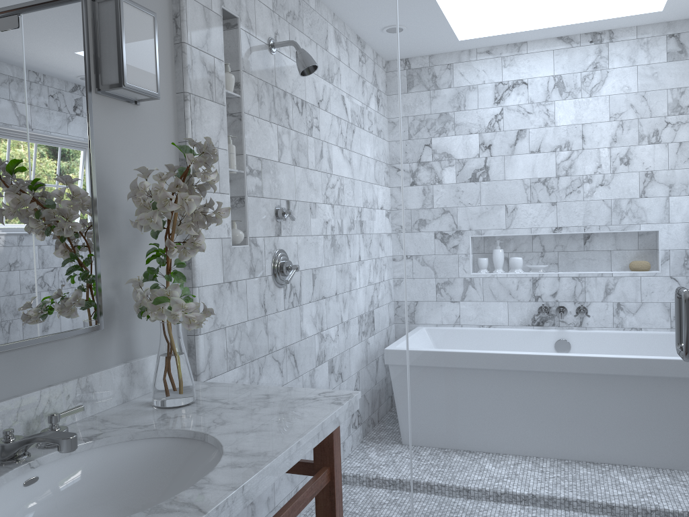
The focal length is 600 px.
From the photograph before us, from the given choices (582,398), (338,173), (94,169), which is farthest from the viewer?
(338,173)

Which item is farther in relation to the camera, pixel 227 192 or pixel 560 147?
pixel 560 147

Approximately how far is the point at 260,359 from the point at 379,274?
5.57 ft

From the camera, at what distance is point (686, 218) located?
17.5 ft

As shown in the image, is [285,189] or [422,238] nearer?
[285,189]

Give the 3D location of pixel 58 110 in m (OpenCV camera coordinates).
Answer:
(-0.71, -0.37, 1.49)

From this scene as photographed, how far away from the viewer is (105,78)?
1.64 meters

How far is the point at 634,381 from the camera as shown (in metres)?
4.34

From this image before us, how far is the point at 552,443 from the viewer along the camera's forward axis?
4.38 m

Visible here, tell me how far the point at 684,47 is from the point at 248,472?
632cm

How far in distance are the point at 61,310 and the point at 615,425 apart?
4.00 m

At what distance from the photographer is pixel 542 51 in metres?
6.29

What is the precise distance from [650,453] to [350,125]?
13.0 ft

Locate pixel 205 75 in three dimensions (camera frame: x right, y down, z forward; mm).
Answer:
(-1299, -1708, 5579)

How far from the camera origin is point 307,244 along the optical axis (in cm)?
529

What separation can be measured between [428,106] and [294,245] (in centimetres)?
249

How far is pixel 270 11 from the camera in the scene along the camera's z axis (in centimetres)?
597

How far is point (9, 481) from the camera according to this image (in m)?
1.21

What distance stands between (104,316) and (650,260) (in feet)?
16.6

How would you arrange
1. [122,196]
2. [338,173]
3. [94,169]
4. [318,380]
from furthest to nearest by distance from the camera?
[338,173], [318,380], [122,196], [94,169]

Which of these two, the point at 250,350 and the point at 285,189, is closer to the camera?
the point at 250,350

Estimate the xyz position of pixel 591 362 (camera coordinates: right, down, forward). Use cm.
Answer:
(184, 77, 444)

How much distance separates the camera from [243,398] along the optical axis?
170cm
